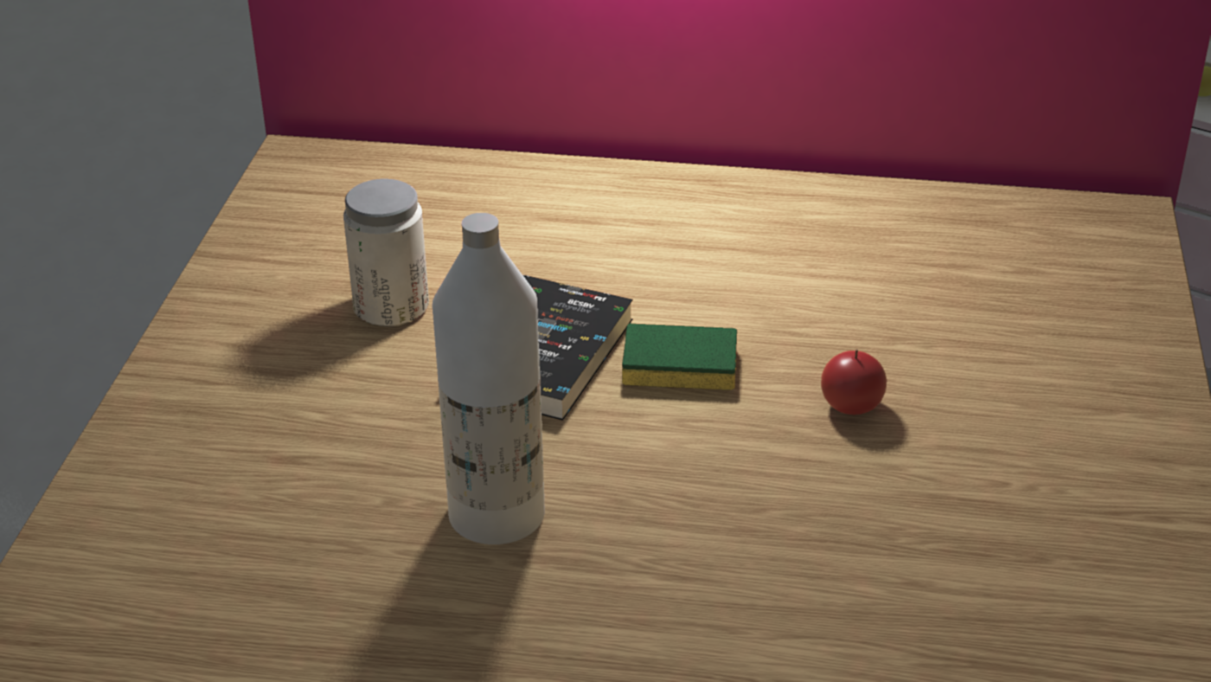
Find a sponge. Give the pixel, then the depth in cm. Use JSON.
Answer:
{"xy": [680, 357], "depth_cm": 178.1}

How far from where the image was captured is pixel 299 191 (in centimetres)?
209.8

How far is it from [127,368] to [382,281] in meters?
0.273

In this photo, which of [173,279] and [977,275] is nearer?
[977,275]

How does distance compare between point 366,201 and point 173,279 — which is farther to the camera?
point 173,279

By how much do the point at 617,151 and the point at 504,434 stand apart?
0.725 metres

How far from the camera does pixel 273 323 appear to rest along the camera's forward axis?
1.880 meters

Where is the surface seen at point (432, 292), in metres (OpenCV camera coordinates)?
(-0.186, -0.053, 1.925)

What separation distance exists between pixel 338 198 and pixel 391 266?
0.291m

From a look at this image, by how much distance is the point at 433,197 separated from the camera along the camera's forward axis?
208.4cm

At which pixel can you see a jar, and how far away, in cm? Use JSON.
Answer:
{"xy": [386, 252], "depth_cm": 181.3}

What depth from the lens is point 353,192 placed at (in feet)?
5.993

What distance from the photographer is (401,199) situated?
1.815 meters

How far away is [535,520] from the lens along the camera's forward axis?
1.607 meters

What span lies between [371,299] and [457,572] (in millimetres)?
389

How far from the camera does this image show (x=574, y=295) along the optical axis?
187.2 cm

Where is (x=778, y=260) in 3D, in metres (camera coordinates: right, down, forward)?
(0.191, -0.088, 1.969)

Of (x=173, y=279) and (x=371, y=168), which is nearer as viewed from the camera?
(x=371, y=168)

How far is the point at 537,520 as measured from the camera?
1611mm
